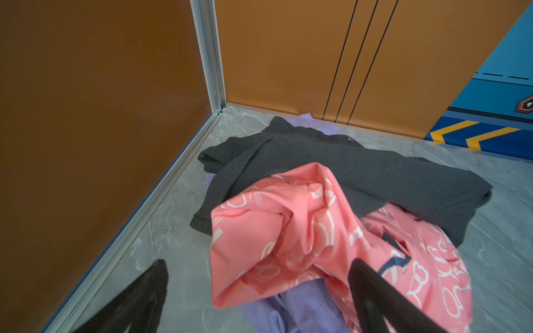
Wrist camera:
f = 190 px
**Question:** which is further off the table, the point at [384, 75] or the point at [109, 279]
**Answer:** the point at [384, 75]

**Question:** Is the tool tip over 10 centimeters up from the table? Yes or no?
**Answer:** yes

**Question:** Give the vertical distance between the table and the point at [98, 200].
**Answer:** about 5.0 centimeters

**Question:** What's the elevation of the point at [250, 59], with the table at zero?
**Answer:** about 12.1 centimeters

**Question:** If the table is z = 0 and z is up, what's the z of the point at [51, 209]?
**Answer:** about 9.6 centimeters

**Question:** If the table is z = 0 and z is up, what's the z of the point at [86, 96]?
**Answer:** about 18.3 centimeters

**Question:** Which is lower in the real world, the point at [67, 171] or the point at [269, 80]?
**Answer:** the point at [269, 80]

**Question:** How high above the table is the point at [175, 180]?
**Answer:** about 0.0 centimeters

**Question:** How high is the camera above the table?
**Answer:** about 31.7 centimeters

